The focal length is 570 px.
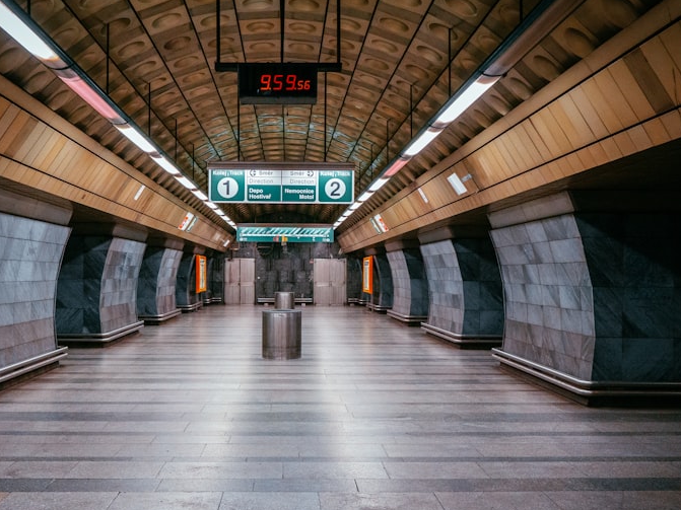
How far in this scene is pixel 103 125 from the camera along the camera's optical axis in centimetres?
863

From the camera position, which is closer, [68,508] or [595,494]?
[68,508]

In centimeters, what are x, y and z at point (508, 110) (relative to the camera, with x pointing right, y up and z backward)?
(218, 190, -784)

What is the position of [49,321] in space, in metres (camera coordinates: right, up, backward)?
(-5.52, -1.26, -10.16)

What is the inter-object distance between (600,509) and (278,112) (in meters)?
10.8

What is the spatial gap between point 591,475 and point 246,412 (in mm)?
3833

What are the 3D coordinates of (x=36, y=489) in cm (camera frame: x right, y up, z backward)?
(-243, -188, -423)

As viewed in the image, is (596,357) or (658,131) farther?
(596,357)

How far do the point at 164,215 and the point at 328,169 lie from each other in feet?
21.7

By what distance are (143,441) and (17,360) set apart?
440 cm

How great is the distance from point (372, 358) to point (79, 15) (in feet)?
27.7

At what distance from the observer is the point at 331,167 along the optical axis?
10682 millimetres

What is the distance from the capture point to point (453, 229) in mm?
13778

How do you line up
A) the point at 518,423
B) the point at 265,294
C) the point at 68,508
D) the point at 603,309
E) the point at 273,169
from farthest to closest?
the point at 265,294 → the point at 273,169 → the point at 603,309 → the point at 518,423 → the point at 68,508

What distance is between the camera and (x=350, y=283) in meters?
34.5

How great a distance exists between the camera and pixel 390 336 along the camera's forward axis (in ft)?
54.9

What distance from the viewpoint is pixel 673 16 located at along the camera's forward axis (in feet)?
14.4

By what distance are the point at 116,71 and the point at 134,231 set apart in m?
7.14

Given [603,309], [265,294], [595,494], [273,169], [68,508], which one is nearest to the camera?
[68,508]

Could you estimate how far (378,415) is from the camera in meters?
7.05

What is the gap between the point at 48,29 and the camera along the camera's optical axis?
19.6 feet

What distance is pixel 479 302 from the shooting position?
14.2 meters
